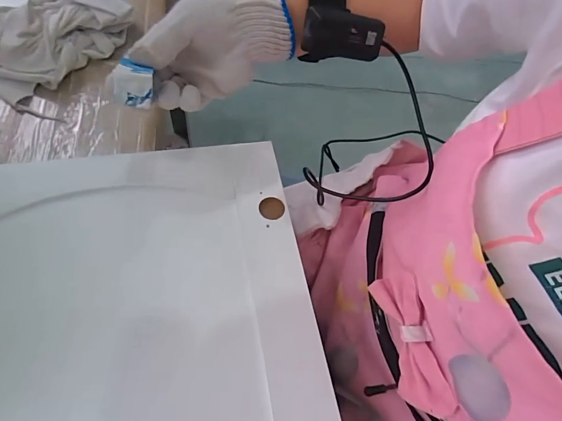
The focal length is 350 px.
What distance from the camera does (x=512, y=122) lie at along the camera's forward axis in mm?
198

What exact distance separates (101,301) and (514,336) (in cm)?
30.0

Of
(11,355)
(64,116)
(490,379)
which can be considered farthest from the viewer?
(64,116)

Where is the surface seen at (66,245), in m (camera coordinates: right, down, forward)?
(-0.199, 0.032, 0.315)

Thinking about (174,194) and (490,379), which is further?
(174,194)

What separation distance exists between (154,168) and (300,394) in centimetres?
24.6

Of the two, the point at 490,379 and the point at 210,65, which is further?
the point at 210,65

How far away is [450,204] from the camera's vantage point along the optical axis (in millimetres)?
222

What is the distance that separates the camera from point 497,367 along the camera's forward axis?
0.184 m

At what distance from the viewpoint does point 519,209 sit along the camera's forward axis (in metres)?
0.188

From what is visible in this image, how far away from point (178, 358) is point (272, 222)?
0.468 feet

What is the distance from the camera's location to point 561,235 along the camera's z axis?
175mm

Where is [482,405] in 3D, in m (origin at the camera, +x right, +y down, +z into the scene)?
(0.108, 0.105, 0.200)

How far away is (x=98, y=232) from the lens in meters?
0.326

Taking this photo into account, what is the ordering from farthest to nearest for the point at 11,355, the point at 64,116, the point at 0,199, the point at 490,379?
the point at 64,116 > the point at 0,199 > the point at 11,355 > the point at 490,379

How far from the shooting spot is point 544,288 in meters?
0.183

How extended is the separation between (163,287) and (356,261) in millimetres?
201

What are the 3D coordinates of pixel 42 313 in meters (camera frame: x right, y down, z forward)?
(-0.202, 0.087, 0.288)

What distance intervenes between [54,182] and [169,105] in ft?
0.456

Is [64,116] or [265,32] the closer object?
[265,32]

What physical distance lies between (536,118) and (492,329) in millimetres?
110

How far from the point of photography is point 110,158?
34.5 centimetres

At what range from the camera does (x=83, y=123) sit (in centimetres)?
38.1
